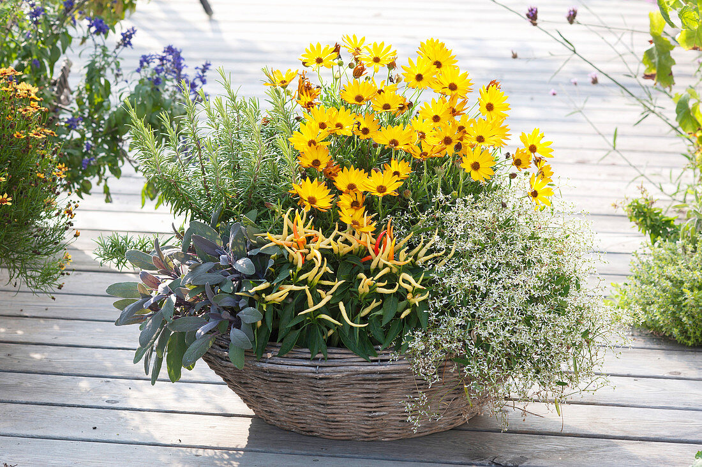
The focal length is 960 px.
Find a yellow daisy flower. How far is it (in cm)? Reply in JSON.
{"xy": [313, 194], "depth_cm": 131.3}
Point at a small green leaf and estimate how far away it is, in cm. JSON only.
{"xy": [175, 355], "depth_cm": 134.6}
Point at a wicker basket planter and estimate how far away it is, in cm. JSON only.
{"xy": [339, 394], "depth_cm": 132.8}
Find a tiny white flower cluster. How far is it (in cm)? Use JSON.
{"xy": [513, 301], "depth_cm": 130.8}
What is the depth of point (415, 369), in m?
1.304
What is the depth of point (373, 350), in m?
1.308
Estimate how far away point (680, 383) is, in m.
1.588
